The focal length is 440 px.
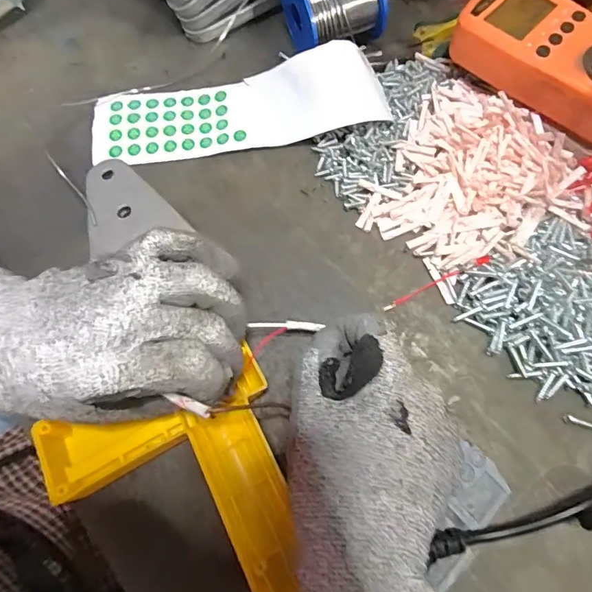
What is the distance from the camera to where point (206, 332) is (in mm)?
208

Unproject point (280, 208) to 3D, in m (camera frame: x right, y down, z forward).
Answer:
(-0.010, -0.062, 0.301)

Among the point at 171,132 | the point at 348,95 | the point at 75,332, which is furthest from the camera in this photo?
the point at 171,132

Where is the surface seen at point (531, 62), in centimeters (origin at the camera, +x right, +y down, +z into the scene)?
(14.4, -14.4, 24.4)

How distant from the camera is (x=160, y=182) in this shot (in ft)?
1.029

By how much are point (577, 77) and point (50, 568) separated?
1.572 feet

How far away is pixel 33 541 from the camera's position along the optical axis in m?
0.350

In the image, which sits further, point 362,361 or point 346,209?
point 346,209

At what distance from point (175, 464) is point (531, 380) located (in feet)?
0.696

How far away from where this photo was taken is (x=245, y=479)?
0.241 meters

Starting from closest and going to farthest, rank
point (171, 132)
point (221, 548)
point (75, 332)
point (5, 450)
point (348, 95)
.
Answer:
point (75, 332) → point (221, 548) → point (348, 95) → point (171, 132) → point (5, 450)

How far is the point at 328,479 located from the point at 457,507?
4.05 inches

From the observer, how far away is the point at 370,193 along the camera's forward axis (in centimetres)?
29.3

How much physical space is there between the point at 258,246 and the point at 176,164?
8.9cm

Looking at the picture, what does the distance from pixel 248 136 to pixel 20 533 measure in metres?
0.330

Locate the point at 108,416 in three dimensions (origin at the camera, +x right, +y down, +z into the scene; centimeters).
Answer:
(-9.0, 5.7, 22.6)

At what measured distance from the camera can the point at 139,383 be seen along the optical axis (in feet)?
0.619

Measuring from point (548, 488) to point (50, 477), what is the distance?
261 millimetres

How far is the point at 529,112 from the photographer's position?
27.3 cm

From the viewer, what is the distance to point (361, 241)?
29.1 centimetres

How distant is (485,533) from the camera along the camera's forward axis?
0.235 metres

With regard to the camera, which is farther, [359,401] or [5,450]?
[5,450]

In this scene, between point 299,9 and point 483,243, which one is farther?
point 299,9
